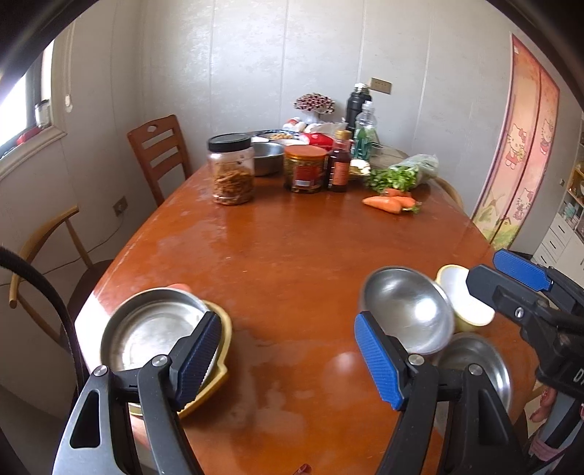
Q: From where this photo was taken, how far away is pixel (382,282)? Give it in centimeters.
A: Approximately 24.3cm.
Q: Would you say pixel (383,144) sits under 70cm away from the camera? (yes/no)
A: No.
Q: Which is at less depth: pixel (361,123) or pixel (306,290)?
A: Pixel (306,290).
